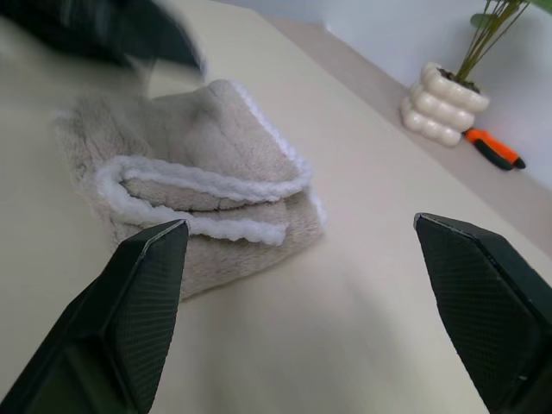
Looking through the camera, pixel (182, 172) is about 17.4 centimetres away.
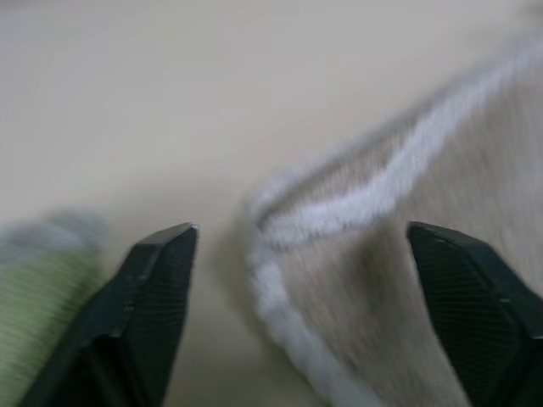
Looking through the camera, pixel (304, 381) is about 9.3 centimetres away.
